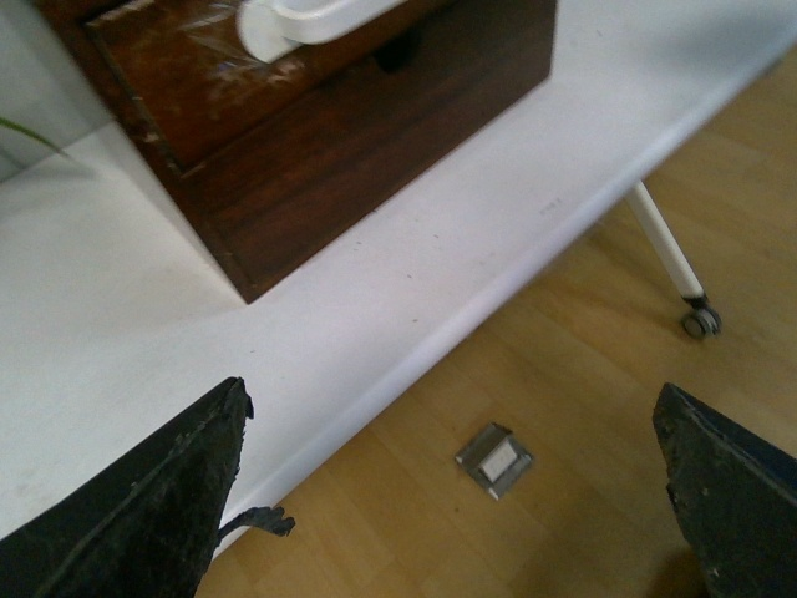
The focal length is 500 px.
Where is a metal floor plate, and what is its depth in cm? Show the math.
Position in the image: (495, 460)
Edge pixels: (474, 437), (517, 480)
Apparent size = √((517 − 474)² + (480 − 437)²) = 61 px
Real size ≈ 12.3 cm
Depth = focal length × real size ÷ apparent size = 500 × 12.3 ÷ 61 = 100.8 cm
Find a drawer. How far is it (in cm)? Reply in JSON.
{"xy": [176, 75], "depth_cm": 24.4}
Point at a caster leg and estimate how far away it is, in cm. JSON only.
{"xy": [696, 322], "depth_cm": 114.5}
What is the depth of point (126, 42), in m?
0.224
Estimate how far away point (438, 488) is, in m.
1.040
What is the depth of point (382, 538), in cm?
100.2
